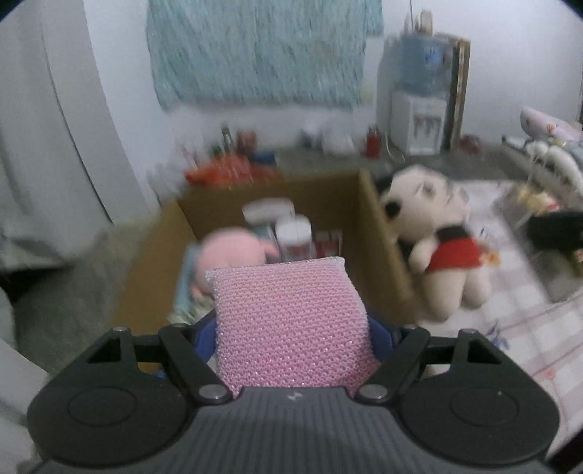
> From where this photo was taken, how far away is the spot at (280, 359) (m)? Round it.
The depth is 0.11 metres.
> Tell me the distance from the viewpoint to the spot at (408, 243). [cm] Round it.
The depth is 33 centimetres.
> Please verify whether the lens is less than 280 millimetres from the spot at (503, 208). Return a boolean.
false
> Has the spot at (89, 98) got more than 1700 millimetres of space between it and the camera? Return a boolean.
false
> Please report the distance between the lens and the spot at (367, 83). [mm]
It's about 1405 millimetres away.
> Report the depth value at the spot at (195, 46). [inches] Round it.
About 45 inches.
